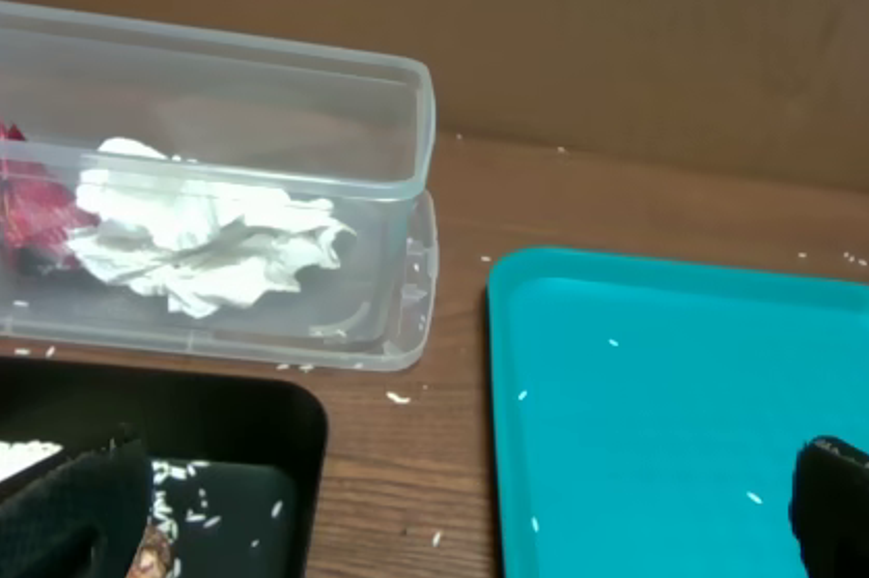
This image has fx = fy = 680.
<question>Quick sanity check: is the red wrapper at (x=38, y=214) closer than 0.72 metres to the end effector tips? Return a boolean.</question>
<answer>true</answer>
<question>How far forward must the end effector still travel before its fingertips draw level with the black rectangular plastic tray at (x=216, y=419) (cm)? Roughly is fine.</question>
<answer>14</answer>
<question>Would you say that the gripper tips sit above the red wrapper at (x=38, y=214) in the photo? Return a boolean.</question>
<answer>false</answer>
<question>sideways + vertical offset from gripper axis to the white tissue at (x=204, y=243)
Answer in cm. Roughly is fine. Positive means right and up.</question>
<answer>-13, -8</answer>
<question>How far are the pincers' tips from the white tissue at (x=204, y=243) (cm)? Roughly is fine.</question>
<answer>26</answer>
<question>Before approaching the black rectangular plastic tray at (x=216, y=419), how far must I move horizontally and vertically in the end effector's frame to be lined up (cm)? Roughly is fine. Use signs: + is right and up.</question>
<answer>-10, -11</answer>
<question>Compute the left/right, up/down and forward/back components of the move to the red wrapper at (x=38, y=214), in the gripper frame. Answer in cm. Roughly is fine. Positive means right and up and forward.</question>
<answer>-20, -6, 21</answer>
